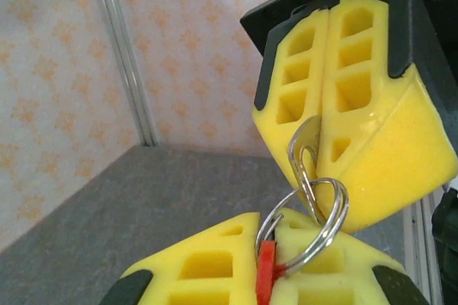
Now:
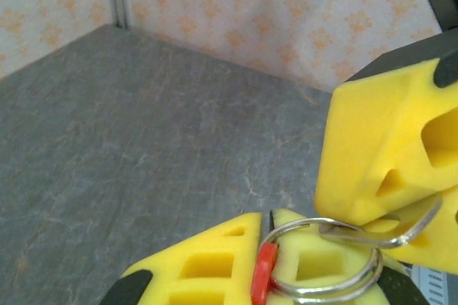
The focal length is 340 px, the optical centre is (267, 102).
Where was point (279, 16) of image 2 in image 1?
hidden
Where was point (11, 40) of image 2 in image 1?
[49, 180]
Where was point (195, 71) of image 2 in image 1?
[223, 172]
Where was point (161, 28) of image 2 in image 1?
[185, 137]
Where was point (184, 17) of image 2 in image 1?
[205, 123]
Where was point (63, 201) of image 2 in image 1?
out of view
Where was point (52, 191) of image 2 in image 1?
out of view
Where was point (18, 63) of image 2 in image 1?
[56, 201]
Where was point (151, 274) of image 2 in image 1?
on the gripper
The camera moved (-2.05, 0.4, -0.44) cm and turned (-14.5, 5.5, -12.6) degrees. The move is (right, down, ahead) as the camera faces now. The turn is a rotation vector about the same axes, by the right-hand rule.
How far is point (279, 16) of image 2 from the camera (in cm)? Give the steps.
Match in image 1: hidden, so can't triangulate
Estimated depth ≈ 78.8 cm
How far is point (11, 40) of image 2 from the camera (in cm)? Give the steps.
Match in image 1: (49, 180)
Lens distortion: small
With the camera's turn undone = (49, 180) rotated by (14.5, -5.5, 12.6) degrees = (-1, 40)
Disparity in x = -1 - 11 = -12 px
Pixels from centre = -1 - 267 = -268 px
Depth = (focal length * move right - pixels from centre * move ahead) / disparity = (340 * (-2.05) - (-268) * (-0.44)) / (-12) = (-697 - 117.92) / (-12) = -814.92 / (-12) = 67.9 cm
